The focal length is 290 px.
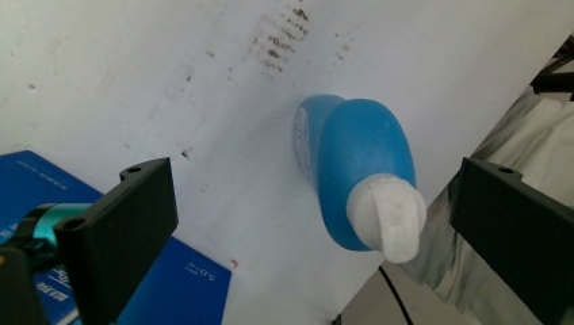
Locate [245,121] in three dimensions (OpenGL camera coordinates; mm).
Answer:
(-42, 42, -300)

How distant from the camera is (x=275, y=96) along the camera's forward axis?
297 millimetres

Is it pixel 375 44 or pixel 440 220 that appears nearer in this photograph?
pixel 375 44

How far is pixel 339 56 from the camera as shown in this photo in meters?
0.292

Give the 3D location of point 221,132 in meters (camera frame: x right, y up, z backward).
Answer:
(-0.067, 0.031, -0.301)

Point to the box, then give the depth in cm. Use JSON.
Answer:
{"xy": [169, 285], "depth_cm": 26.2}

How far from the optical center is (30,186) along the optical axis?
25.6 cm

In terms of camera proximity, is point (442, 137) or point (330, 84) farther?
point (442, 137)

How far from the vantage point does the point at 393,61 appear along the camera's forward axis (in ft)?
0.973

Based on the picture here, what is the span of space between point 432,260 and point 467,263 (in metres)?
0.050

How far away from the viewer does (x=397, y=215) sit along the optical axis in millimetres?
120

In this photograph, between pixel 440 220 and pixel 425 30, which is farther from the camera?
pixel 440 220

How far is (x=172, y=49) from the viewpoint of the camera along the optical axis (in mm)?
281

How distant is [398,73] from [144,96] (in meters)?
0.257

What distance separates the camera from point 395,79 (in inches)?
11.84

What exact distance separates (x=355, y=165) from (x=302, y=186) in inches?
7.12

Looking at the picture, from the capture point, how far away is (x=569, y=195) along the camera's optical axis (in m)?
0.401

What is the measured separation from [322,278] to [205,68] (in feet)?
0.876
